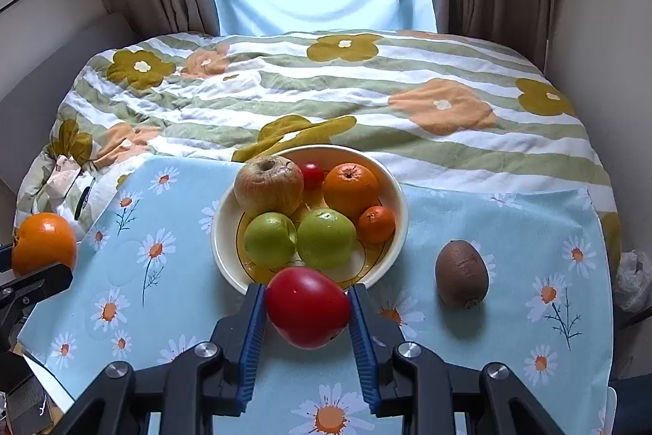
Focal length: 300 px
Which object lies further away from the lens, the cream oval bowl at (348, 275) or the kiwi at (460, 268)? cream oval bowl
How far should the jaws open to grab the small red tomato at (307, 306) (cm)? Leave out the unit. 3.4
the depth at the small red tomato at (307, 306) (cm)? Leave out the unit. 10.7
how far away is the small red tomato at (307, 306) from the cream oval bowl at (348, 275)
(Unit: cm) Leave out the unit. 17.9
